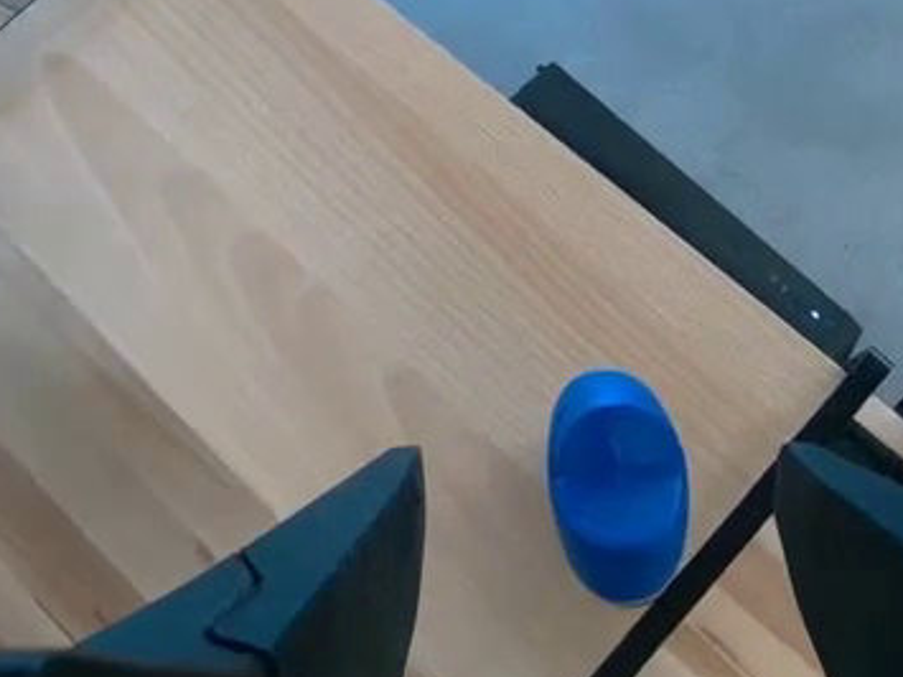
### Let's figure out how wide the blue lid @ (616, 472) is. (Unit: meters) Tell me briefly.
Probably around 0.039 m.

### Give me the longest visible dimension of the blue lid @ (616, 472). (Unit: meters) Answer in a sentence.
I make the blue lid @ (616, 472) about 0.070 m.

